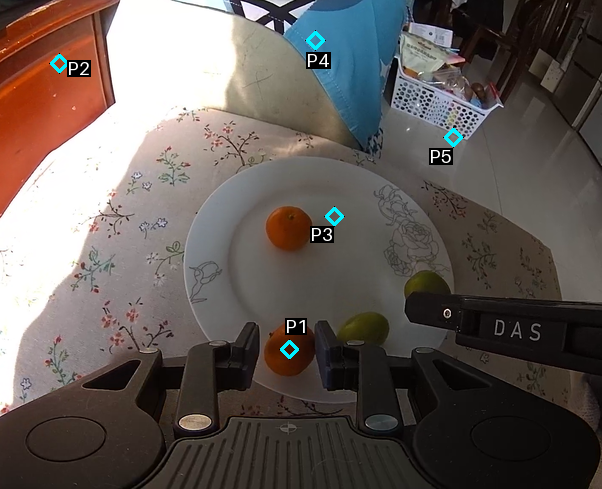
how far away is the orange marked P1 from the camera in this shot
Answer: 5.5 inches
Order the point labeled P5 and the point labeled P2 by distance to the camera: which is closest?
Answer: the point labeled P2
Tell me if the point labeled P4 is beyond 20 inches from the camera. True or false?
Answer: false
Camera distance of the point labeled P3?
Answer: 10.2 inches
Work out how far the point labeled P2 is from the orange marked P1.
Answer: 13.5 inches
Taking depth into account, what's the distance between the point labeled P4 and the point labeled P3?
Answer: 6.2 inches
